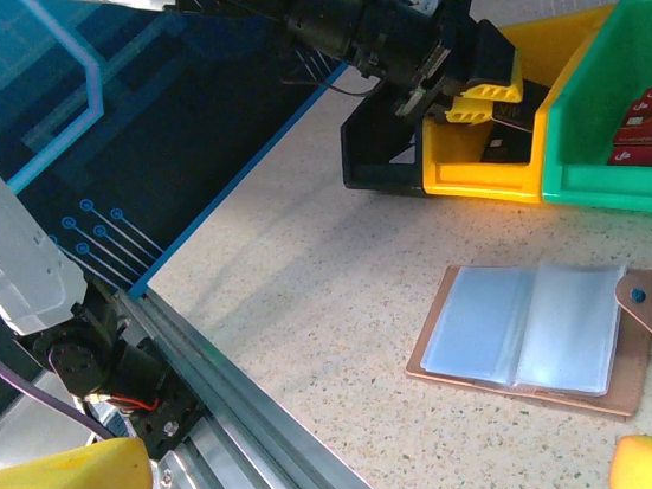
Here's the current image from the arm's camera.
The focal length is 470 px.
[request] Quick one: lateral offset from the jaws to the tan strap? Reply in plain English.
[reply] Measured sideways from the fingers, the position of the tan strap is 15.3 cm to the right.
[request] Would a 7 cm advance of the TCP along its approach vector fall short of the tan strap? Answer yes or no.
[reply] Yes.
